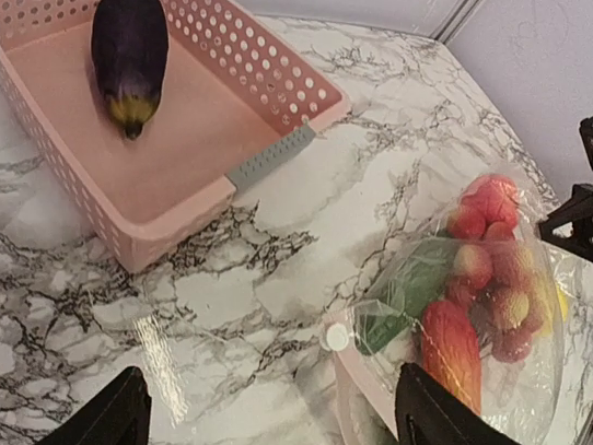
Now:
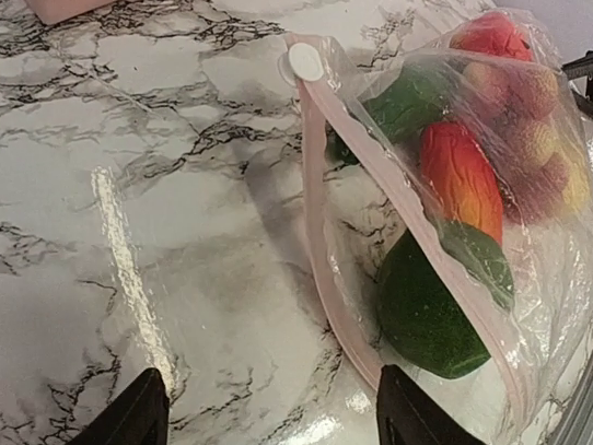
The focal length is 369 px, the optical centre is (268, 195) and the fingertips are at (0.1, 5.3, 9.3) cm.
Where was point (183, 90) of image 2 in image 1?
[245, 319]
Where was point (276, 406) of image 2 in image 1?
out of view
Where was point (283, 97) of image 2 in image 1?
[317, 307]
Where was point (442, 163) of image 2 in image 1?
[438, 341]
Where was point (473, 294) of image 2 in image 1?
out of view
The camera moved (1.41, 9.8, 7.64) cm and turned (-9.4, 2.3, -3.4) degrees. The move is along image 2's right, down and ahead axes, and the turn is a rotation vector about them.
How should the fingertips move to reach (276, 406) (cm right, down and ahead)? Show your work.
Match in image 1: out of view, so can't triangulate
Depth by eye ≈ 14.0 cm
Right of the camera ≈ 0.3 cm
Down from the camera ≈ 9.0 cm
Offset = (right, down, depth) - fingertips = (0.3, 9.0, 14.0) - (0.1, 5.3, 9.3) = (0.2, 3.7, 4.7) cm
Would the fingertips close on that exact spot? no
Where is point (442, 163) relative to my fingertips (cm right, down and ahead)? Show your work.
Match in image 1: (438, 341)
Lens distortion: too large to triangulate
Depth by eye ≈ 20.0 cm
Right of the camera ≈ 10.2 cm
Down from the camera ≈ -1.9 cm
Offset = (right, down, depth) - fingertips = (10.2, -1.9, 20.0) - (0.1, 5.3, 9.3) = (10.1, -7.2, 10.7) cm
Would the fingertips close on that exact spot? no
